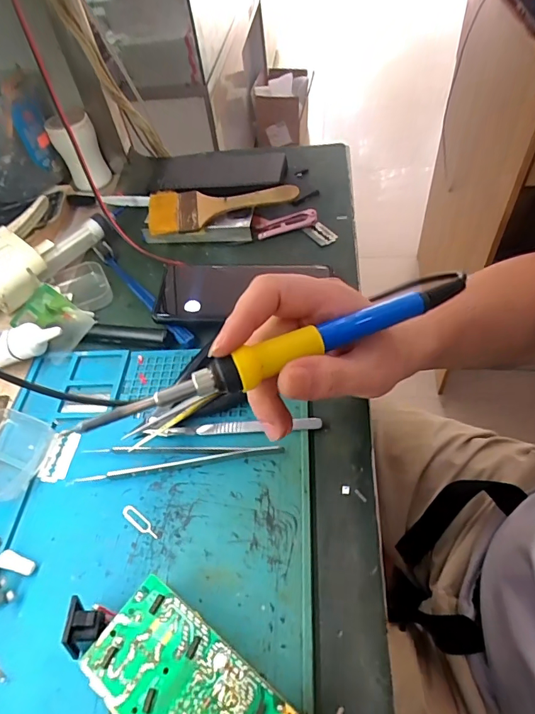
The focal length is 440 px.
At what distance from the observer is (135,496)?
31.4 centimetres

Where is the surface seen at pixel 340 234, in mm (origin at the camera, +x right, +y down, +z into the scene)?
(77, -130, 463)

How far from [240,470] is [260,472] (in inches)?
0.57

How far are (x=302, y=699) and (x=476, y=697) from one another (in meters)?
0.235

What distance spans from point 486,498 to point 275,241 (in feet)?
1.200

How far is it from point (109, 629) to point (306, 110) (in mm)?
2373

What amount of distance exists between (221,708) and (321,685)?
0.190 feet

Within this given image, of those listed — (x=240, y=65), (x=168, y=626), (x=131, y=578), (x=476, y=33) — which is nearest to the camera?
(x=168, y=626)

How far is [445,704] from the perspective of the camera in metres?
0.373

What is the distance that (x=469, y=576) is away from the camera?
431 millimetres

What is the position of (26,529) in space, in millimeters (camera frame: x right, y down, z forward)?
(-168, 121, 305)

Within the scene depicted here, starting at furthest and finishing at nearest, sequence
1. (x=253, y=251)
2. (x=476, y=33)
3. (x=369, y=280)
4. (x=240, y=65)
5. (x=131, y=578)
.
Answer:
(x=240, y=65)
(x=369, y=280)
(x=476, y=33)
(x=253, y=251)
(x=131, y=578)

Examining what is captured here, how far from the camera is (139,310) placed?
43.0 cm

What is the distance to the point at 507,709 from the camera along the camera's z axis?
0.360 meters

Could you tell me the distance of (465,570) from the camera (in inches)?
17.30

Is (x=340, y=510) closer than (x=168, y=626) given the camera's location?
No

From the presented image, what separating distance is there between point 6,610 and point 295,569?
18.4 cm

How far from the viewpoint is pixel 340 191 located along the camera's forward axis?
536 millimetres

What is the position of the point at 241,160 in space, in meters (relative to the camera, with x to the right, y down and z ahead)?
(-0.033, -0.252, 0.558)

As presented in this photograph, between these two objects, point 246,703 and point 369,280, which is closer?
point 246,703

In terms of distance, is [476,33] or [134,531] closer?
[134,531]

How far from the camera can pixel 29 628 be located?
268mm

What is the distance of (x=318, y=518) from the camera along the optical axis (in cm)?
29.5
